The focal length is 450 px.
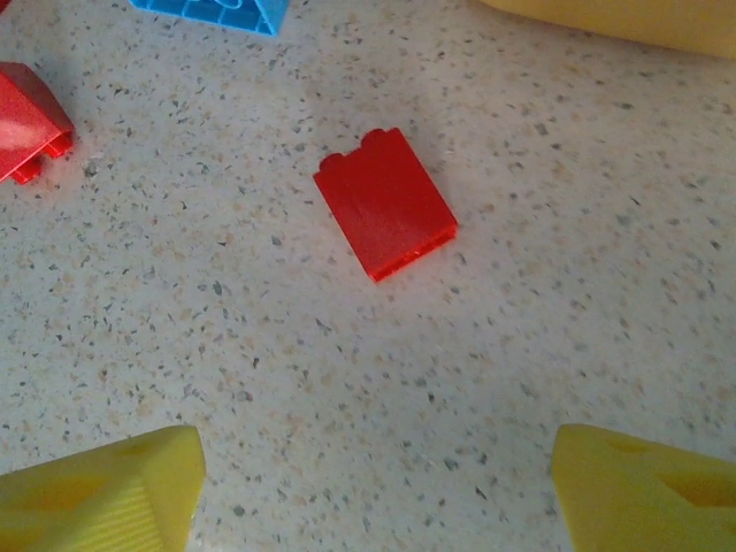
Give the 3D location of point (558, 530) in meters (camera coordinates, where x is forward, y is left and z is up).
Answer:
(0.133, -0.056, -0.075)

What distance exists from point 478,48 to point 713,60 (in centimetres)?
7.6

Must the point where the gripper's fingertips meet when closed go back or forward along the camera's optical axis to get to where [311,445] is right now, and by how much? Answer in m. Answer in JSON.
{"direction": "forward", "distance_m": 0.053}

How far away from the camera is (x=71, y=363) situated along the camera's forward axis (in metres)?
0.162

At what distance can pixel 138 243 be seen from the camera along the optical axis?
0.541ft

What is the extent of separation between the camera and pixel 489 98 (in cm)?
15.5

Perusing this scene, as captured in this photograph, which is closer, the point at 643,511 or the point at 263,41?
the point at 643,511

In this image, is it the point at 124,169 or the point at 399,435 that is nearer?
the point at 399,435

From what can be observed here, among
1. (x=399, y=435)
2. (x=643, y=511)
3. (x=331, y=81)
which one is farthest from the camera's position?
(x=331, y=81)

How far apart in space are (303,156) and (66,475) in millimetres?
120

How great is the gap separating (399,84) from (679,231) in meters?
0.104

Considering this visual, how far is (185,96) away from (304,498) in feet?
0.498

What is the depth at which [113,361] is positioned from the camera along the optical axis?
6.28 inches

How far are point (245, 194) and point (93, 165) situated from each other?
6.4 cm

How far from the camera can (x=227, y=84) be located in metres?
0.169

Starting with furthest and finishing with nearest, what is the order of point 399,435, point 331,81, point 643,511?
point 331,81
point 399,435
point 643,511

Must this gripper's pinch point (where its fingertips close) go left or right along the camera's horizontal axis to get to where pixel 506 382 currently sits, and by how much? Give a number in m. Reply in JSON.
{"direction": "right", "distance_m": 0.042}

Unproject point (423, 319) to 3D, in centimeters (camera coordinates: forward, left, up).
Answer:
(14.7, -1.8, -1.3)

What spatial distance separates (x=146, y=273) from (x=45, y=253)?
0.044 meters

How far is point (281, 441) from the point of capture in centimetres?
14.8

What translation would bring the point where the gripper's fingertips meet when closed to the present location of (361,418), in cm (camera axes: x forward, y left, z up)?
(5.2, 0.4, -1.0)

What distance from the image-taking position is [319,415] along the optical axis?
5.80 inches

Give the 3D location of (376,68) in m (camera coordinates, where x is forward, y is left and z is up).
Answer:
(0.162, -0.003, 0.077)

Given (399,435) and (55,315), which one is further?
(55,315)

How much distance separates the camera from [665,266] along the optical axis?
140mm

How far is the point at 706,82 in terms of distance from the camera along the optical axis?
0.146 metres

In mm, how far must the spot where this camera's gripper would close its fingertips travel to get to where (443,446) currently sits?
55
